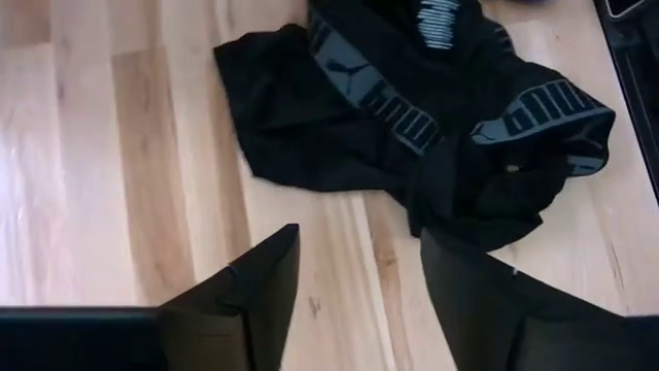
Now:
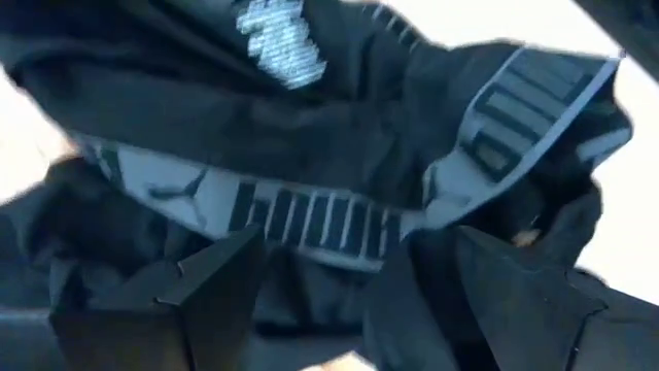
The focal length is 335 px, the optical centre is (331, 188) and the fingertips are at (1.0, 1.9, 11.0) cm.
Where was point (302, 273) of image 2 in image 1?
[388, 140]
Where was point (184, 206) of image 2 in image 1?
[343, 79]
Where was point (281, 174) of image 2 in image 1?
[400, 89]
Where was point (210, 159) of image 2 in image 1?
[372, 60]
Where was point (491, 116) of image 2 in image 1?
[525, 104]
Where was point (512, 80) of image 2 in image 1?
[547, 91]
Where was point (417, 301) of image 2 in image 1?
[448, 167]
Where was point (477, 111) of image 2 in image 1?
[520, 99]
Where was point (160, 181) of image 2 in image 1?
[338, 59]
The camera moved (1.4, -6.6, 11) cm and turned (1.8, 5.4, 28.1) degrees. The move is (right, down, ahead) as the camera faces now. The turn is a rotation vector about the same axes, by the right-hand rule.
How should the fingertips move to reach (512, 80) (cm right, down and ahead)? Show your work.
Match in image 1: (547, 91)
Lens distortion: small
With the camera's turn undone = (547, 91) rotated by (-1.8, -5.4, -28.1) degrees = (441, 29)
Disparity in x = 441 - 512 = -71 px
Pixels from centre = 441 - 331 = 110 px
Depth = (focal length × move right - pixels from centre × move ahead) / disparity = (335 × 1.4 - 110 × 11) / (-71) = (469 - 1210) / (-71) = -741 / (-71) = 10.4 cm
Right of the camera = (x - centre x) × depth / focal length = (512 - 331) × 10.4 / 335 = 5.6 cm
Down from the camera = (y - centre y) × depth / focal length = (80 - 188) × 10.4 / 335 = -3.4 cm
Offset = (right, down, depth) - fingertips = (5.6, -3.4, 10.4) - (1.0, 1.9, 11.0) = (4.6, -5.3, -0.6) cm
Between the fingers? no
